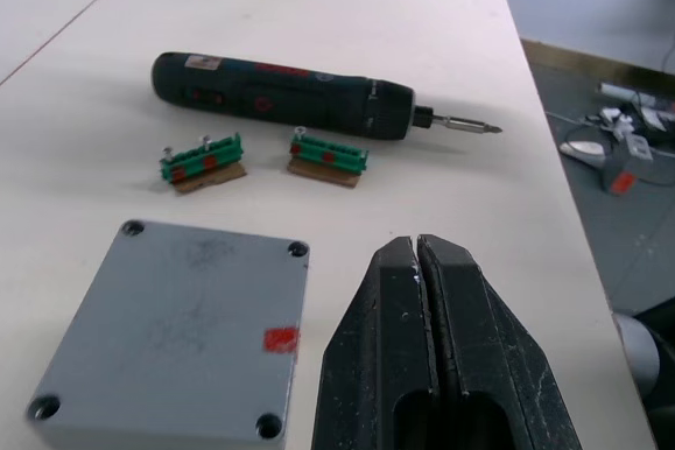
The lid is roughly 0.07 meters across.
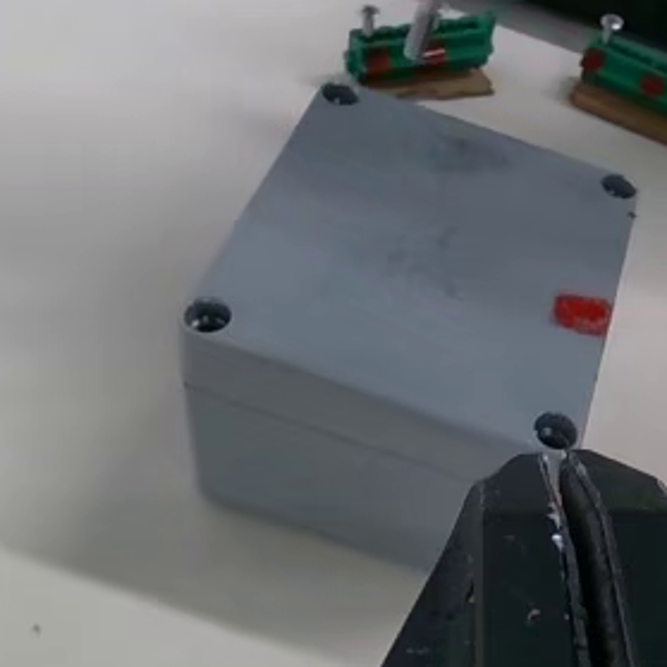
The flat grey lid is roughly 0.07 meters across.
